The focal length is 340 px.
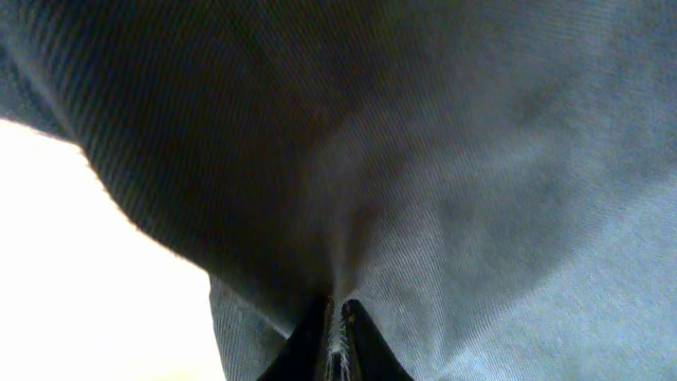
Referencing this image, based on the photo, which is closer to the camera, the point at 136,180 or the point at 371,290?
the point at 136,180

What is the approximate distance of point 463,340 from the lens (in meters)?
0.12

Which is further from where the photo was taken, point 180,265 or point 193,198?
point 180,265

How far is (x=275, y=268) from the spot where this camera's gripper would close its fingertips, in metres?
0.02

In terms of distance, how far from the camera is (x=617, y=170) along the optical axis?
88mm

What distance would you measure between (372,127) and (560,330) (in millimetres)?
103

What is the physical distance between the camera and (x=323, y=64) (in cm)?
7.4

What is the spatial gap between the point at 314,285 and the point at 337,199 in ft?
0.09

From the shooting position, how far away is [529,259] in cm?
10.4

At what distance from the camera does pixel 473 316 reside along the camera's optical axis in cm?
11.5

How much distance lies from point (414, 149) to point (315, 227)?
0.03 meters

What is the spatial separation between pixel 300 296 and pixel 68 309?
0.312 feet

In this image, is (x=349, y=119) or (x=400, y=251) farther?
(x=400, y=251)

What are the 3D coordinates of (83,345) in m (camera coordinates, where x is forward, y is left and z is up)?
(0.139, 0.105, -0.063)

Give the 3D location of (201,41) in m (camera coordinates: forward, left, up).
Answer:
(0.072, 0.029, 0.031)

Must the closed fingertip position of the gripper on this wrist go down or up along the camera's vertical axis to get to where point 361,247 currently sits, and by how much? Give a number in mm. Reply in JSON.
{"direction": "up", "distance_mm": 18}

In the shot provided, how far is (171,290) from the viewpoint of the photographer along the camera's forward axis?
0.387ft

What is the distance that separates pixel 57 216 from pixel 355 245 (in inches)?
3.53

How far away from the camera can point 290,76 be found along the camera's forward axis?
0.08 metres

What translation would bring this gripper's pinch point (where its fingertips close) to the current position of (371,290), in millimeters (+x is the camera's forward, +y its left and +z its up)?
(9, -11, 4)

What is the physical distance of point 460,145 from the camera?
0.274ft

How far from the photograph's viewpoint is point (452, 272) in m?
0.10

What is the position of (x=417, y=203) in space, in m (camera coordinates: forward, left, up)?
(0.092, -0.021, -0.003)

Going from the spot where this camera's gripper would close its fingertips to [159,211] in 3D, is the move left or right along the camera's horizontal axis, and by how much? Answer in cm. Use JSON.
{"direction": "left", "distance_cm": 4.5}
